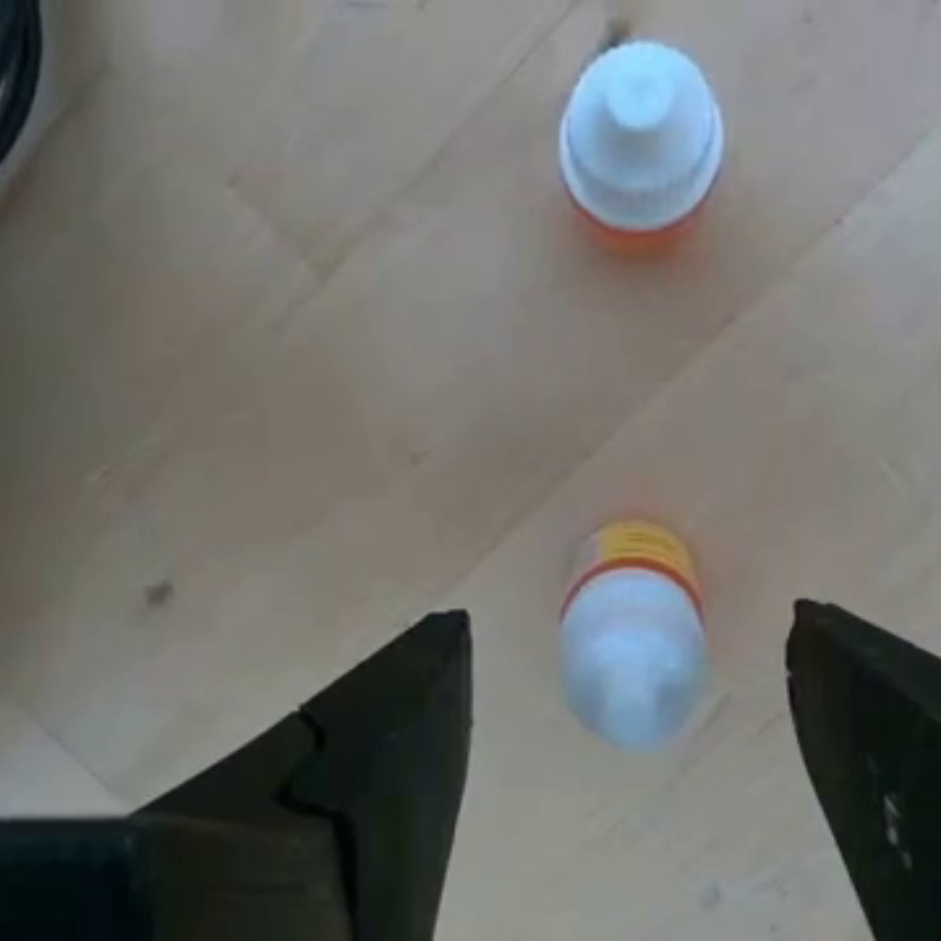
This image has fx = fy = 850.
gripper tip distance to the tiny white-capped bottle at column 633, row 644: 1.1 centimetres
